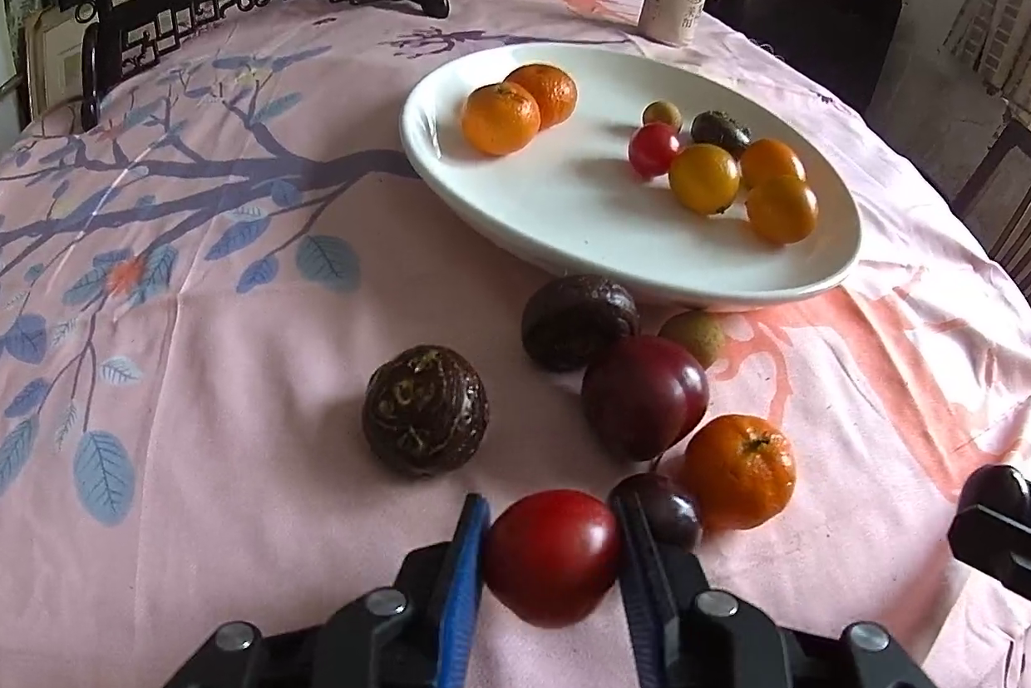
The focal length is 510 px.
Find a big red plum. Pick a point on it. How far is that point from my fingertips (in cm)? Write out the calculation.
Where the fingertips would meet: pixel (547, 510), depth ≈ 13.1 cm
Big red plum: pixel (645, 396), depth ≈ 14.7 cm
Forward = object depth − fingertip depth = 14.7 − 13.1 = 1.6 cm
Right of the fingertips ≈ 2.8 cm
Down from the fingertips ≈ -2.9 cm
Distance = √(forward² + right² + down²) = √(1.6² + 2.8² + (-2.9)²) = 4.3 cm
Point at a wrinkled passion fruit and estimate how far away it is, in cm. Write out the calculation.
Position in the image: (580, 321)
Opposite edges: (526, 353), (622, 286)
Size in pixels = √((622 − 526)² + (353 − 286)²) = 117 px
Physical size ≈ 3.9 cm
Distance from the camera = focal length × physical size ÷ size in pixels = 510 × 3.9 ÷ 117 = 17.0 cm
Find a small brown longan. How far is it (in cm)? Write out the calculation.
Position in the image: (695, 336)
Opposite edges: (673, 316), (724, 351)
Size in pixels = √((724 − 673)² + (351 − 316)²) = 62 px
Physical size ≈ 2.3 cm
Distance from the camera = focal length × physical size ÷ size in pixels = 510 × 2.3 ÷ 62 = 18.9 cm
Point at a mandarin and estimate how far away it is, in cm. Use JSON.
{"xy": [741, 471], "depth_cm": 14.3}
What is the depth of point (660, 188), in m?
0.258
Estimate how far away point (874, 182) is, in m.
0.334
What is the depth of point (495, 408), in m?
0.171
